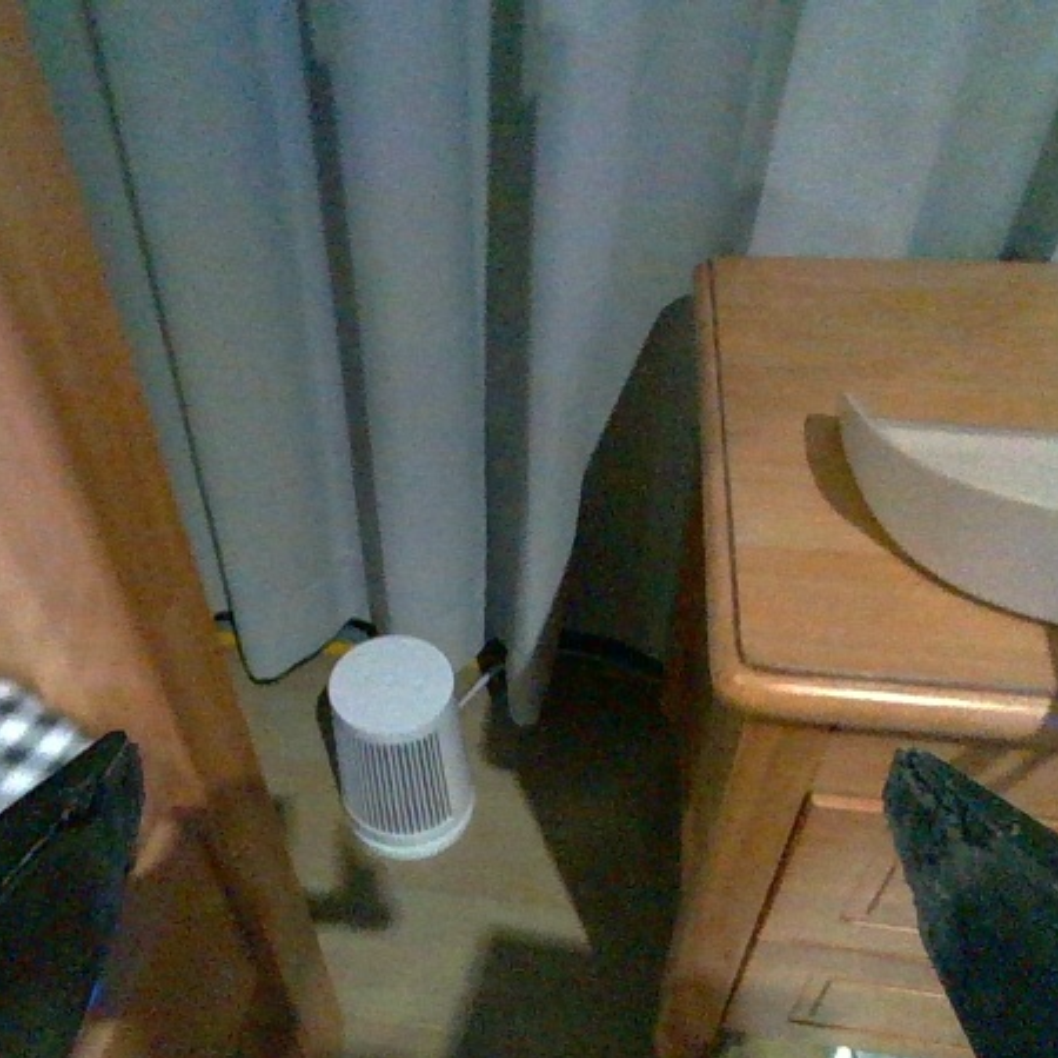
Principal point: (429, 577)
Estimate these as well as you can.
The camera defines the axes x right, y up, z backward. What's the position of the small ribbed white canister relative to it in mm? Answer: -23, -138, -792
